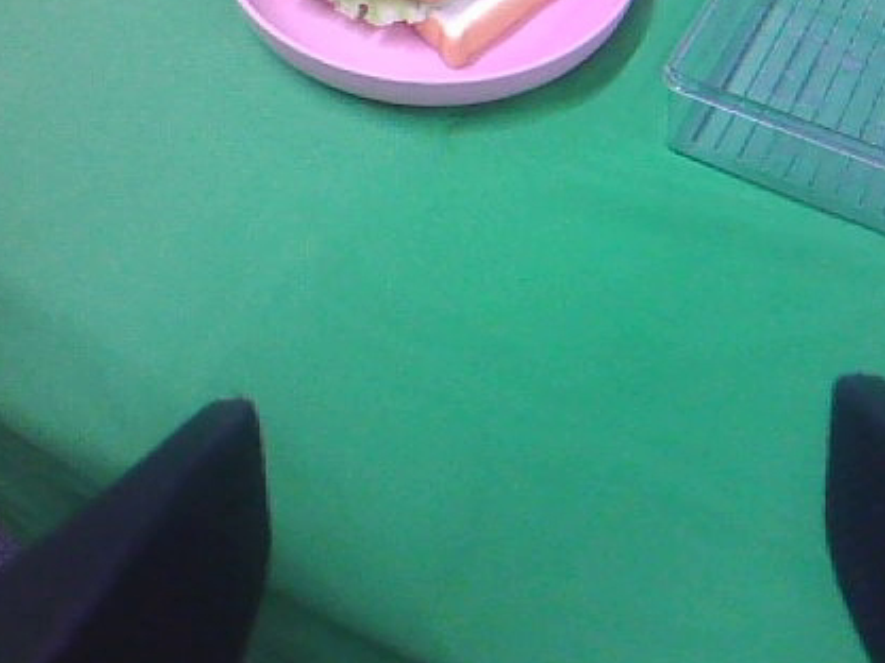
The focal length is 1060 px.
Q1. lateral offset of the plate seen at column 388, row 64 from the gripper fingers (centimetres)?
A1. 5.8 to the left

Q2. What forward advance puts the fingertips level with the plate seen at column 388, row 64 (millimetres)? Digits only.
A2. 374

